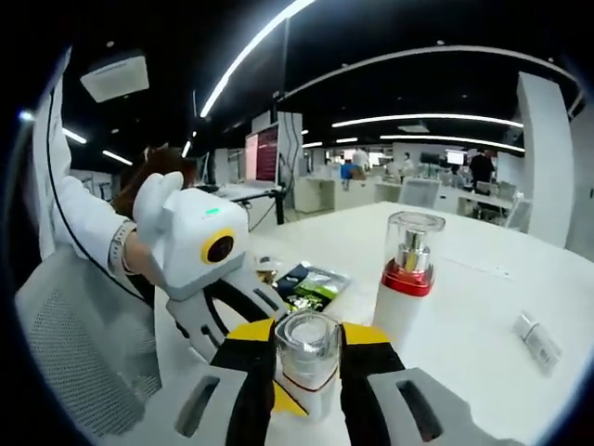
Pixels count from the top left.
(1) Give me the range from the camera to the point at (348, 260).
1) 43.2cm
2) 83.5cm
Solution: 1
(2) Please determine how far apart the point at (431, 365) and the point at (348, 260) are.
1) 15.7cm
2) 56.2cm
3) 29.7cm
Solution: 3
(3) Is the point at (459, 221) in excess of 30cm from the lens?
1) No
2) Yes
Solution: 2
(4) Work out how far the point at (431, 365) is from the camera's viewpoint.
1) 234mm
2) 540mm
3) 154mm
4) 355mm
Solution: 3
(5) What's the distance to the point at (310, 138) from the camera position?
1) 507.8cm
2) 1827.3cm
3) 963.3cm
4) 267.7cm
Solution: 1
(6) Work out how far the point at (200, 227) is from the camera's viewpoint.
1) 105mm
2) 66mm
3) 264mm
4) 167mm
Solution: 1
